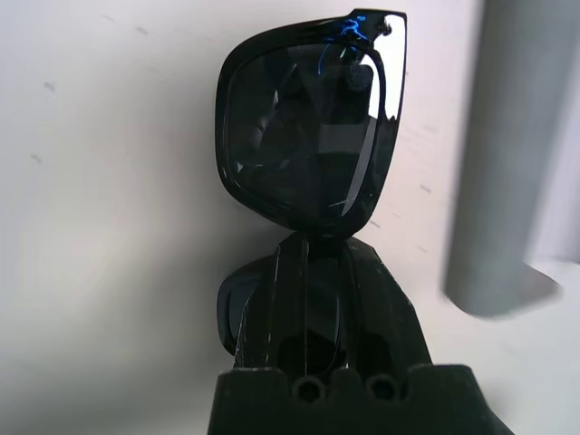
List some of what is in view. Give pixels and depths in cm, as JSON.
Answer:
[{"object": "black sunglasses", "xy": [308, 127], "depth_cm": 10.6}]

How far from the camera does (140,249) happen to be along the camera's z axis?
12.3 centimetres

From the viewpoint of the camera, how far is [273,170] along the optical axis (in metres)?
0.111

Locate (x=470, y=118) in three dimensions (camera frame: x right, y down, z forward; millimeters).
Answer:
(72, -38, 141)

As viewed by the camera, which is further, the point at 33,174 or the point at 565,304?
the point at 565,304

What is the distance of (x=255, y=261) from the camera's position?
138 millimetres

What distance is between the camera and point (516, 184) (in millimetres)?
135

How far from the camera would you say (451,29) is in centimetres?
12.3

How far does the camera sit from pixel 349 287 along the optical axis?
0.321 ft

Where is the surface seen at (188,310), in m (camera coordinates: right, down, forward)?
(-0.038, 0.037, 0.139)

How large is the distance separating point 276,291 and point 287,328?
0.048 ft

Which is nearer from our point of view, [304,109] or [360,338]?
[360,338]

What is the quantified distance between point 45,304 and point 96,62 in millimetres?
82

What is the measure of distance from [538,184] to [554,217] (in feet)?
0.215

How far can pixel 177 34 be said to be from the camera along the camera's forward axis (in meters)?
0.100

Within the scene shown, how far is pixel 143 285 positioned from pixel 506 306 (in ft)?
0.491

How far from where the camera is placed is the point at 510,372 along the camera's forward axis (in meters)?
0.231

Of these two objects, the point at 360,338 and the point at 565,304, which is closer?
the point at 360,338
